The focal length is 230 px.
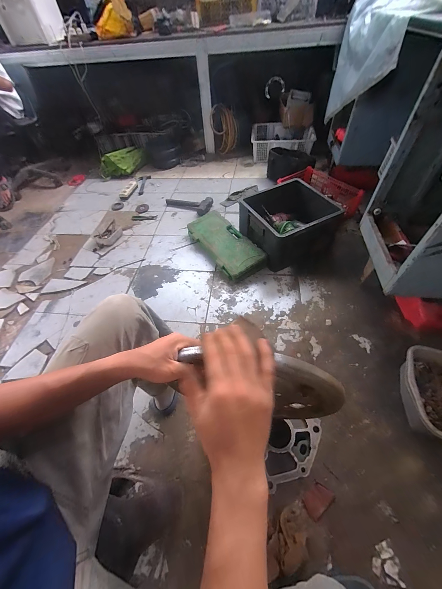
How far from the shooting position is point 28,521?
253mm

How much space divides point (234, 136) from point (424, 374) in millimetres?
2020

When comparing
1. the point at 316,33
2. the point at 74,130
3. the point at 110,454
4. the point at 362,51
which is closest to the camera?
the point at 110,454

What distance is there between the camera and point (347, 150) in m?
1.304

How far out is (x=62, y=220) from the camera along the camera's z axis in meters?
1.535

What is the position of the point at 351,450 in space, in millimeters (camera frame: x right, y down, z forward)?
(388, 463, 675)

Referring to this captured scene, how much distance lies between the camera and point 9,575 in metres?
0.217

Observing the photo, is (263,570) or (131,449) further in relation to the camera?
(131,449)

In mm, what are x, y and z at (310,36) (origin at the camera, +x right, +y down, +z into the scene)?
(530, -1520, 1339)

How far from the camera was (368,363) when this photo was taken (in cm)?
81.6

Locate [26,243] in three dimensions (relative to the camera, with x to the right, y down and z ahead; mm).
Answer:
(-1194, -315, 1397)

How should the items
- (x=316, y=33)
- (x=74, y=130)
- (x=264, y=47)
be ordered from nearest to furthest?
(x=316, y=33) < (x=264, y=47) < (x=74, y=130)

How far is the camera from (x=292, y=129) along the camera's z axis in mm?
1871

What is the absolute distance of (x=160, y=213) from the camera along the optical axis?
59.46 inches

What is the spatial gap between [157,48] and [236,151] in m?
0.857

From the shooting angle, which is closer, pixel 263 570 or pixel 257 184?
pixel 263 570

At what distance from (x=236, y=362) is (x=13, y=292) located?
1375 mm

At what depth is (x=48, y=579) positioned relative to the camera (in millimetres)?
242

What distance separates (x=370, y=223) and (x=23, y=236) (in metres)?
1.932

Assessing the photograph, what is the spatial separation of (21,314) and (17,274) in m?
0.307

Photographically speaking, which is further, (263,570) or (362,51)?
(362,51)

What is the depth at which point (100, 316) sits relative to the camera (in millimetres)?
406

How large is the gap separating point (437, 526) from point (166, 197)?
189.9 centimetres
